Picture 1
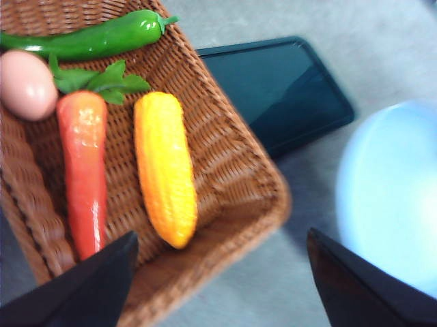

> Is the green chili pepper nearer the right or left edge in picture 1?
left
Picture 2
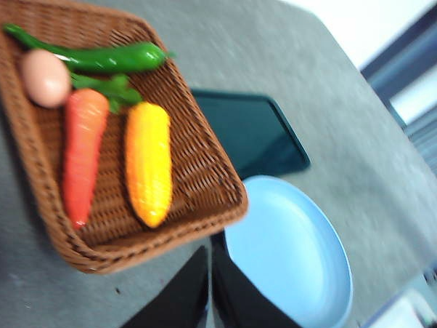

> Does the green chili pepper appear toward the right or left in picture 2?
left
